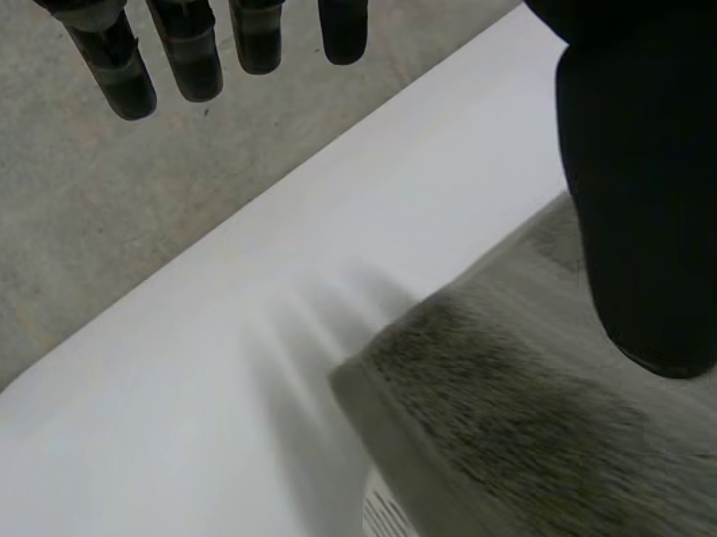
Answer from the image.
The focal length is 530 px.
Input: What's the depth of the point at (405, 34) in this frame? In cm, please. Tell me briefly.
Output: About 58.3 centimeters.
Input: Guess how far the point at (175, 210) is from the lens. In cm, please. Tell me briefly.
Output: It's roughly 54.4 centimeters from the lens.
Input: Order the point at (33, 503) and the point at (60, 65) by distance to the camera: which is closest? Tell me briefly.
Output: The point at (33, 503), by the look of it.
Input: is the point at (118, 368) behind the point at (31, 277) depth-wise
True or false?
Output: False
